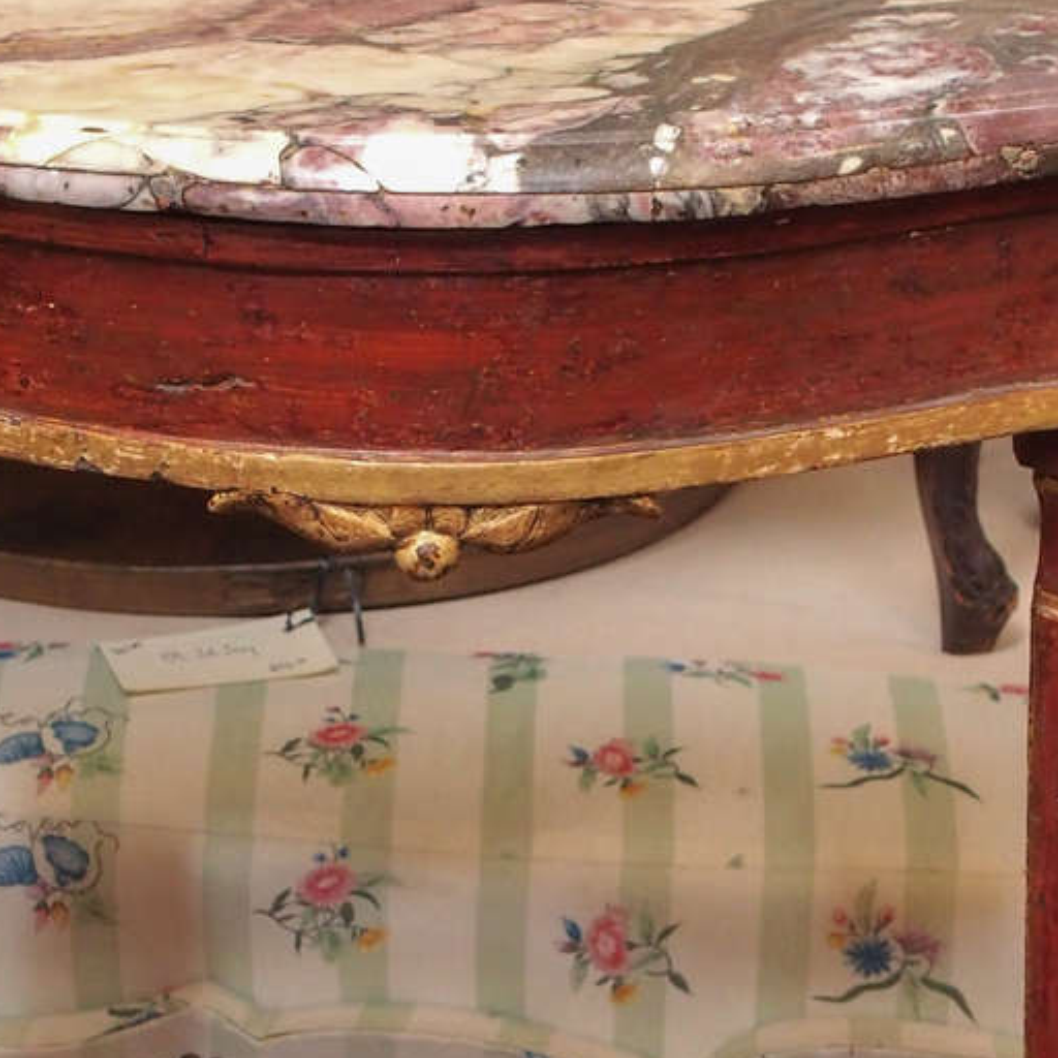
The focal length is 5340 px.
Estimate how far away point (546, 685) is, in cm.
275.5
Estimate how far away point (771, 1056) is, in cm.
262.7
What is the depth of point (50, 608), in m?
2.860
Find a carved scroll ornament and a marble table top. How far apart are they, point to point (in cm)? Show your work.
Carved scroll ornament: pixel (426, 527), depth ≈ 188.6 cm
Marble table top: pixel (441, 29), depth ≈ 195.3 cm
Gap in the image plane ≈ 18.9 cm
Depth gap = 195.3 − 188.6 = 6.7 cm
Total distance = √(gap in the image plane² + depth gap²) = √(18.9² + 6.7²) = 20.1 cm
